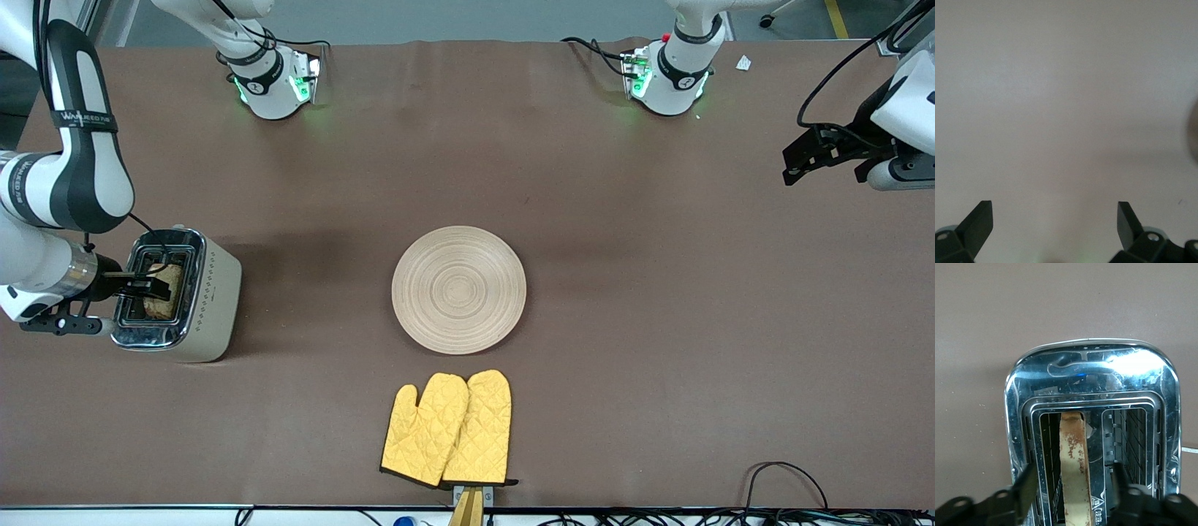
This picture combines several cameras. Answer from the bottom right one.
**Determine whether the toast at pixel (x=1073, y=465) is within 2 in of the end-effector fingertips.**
yes

